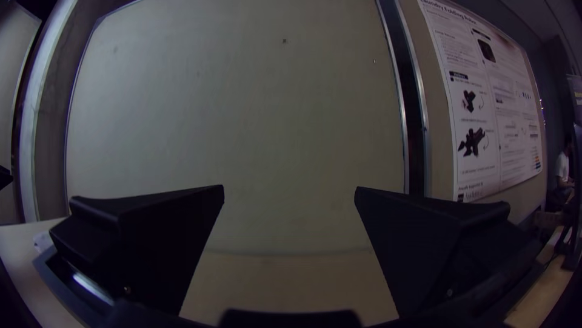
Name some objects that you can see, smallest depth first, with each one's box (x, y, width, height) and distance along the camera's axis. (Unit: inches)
1. beige partition board: [66, 0, 338, 254], 23.9 in
2. beige partition board: [399, 0, 148, 224], 24.8 in

